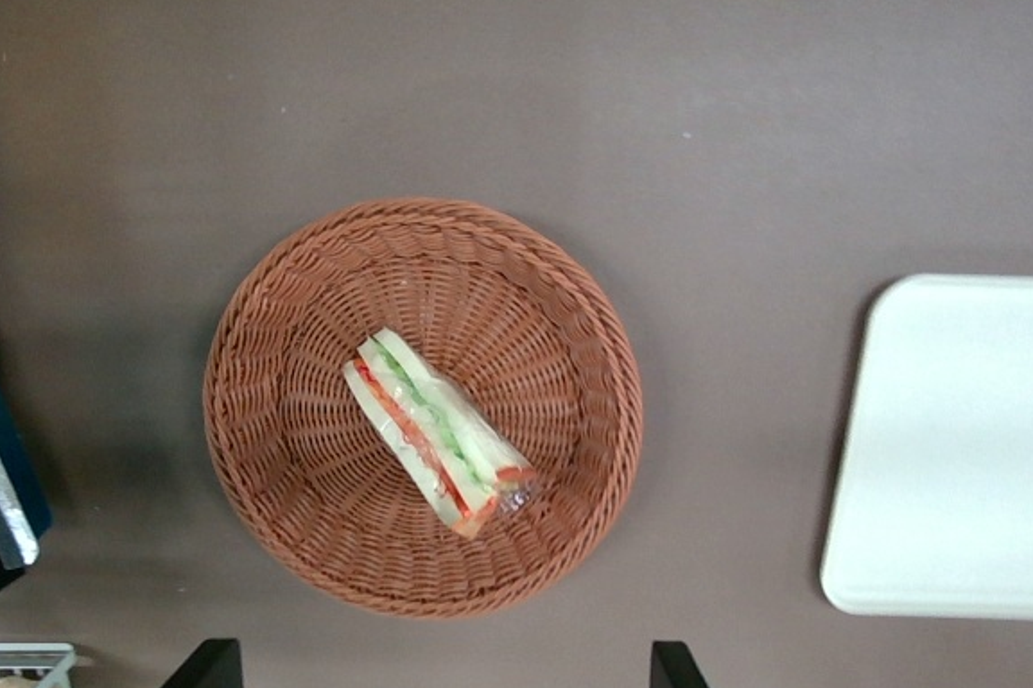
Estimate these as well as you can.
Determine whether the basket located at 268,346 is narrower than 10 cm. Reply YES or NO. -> NO
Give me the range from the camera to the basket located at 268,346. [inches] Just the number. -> 19
